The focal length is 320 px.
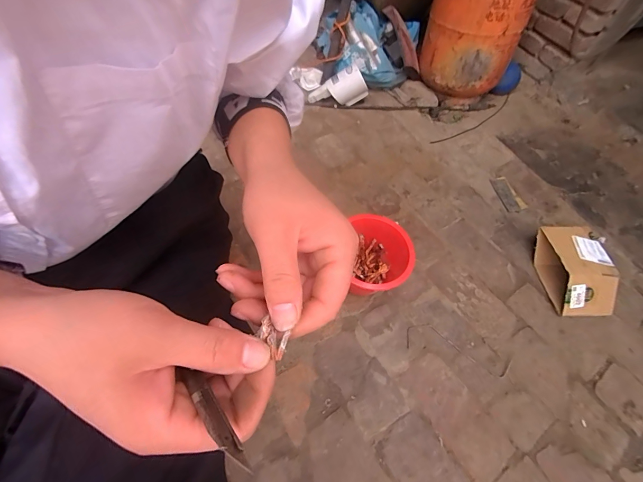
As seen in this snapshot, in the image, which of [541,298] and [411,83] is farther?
[411,83]

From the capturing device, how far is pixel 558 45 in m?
1.22

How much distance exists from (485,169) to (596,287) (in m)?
0.47

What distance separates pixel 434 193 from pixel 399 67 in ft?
1.73

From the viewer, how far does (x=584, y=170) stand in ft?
3.52

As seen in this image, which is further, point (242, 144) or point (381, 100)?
point (381, 100)

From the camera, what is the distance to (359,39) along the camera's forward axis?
1162 mm

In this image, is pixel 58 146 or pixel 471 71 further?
pixel 471 71

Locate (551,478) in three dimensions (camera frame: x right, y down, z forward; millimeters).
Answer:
(428, 441, 590)

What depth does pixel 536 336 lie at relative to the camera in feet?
2.44

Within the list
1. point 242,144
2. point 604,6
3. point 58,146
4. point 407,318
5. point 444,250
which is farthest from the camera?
point 604,6

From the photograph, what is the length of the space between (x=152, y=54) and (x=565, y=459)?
0.89 meters

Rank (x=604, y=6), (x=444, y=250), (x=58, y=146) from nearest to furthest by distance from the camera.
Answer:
(x=58, y=146) < (x=444, y=250) < (x=604, y=6)

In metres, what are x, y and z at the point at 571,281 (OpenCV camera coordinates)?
(0.601, 0.099, 0.763)

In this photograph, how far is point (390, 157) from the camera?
1043mm

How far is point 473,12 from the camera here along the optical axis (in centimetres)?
97.1

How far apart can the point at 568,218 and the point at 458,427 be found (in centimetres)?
73.9

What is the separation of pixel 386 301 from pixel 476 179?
0.57 m

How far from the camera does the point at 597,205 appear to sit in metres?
0.99

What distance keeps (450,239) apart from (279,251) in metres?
0.81

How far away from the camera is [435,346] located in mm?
714

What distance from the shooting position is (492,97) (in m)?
1.27

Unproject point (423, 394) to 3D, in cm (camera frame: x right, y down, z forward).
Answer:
(21.1, 31.6, 65.5)
